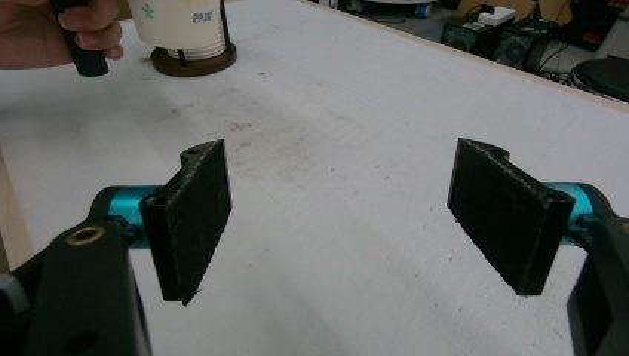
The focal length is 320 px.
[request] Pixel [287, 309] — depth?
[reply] 7.0 in
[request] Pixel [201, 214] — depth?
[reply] 3.4 in
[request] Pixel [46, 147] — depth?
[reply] 11.1 in
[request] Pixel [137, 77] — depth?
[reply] 15.1 in
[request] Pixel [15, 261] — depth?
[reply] 7.8 in
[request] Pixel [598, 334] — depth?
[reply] 2.5 in
